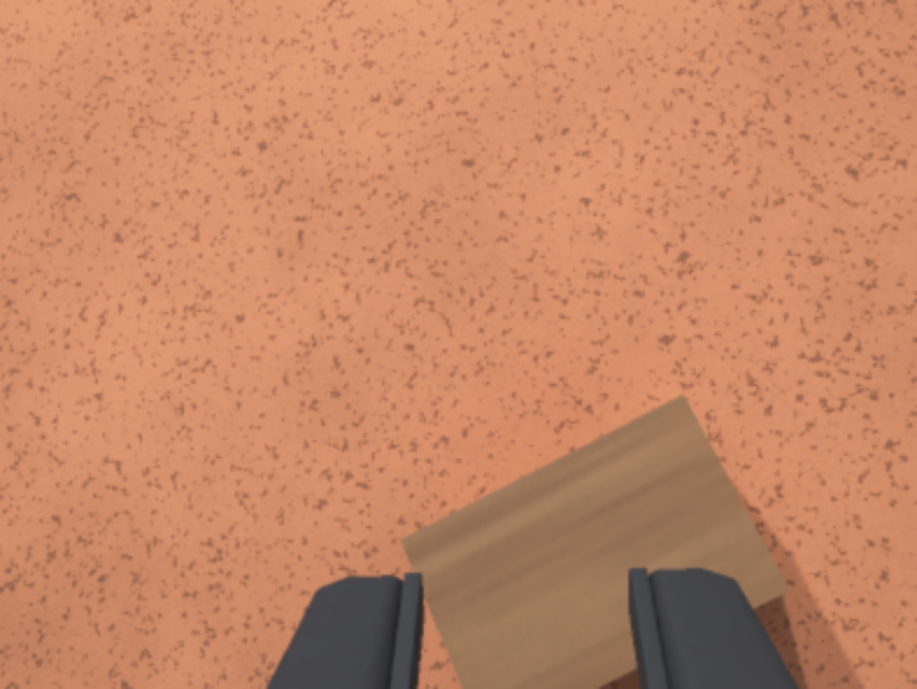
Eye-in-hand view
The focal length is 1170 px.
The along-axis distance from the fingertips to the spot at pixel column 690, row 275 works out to 0.107 meters.
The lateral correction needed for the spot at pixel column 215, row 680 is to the left.
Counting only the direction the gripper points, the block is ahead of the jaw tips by 0.052 meters.
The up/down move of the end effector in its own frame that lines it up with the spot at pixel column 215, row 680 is 0.080 meters down.
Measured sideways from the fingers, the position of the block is 0.007 meters right.
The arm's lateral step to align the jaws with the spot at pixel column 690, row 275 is 0.030 meters right.
